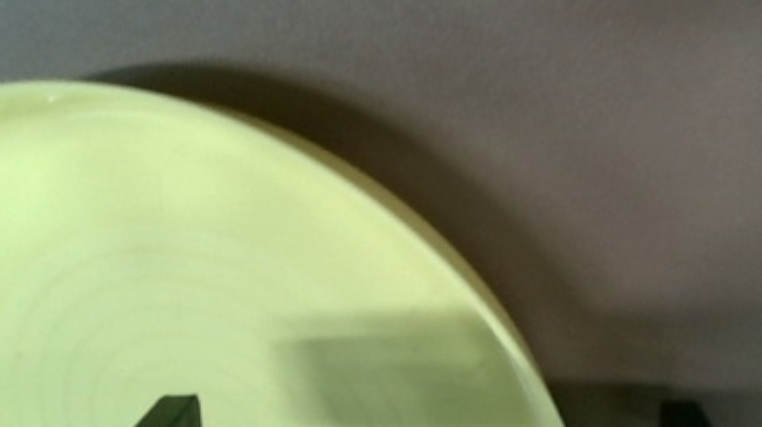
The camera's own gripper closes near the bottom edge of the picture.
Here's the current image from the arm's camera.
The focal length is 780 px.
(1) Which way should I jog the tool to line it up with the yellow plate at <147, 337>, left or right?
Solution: Left.
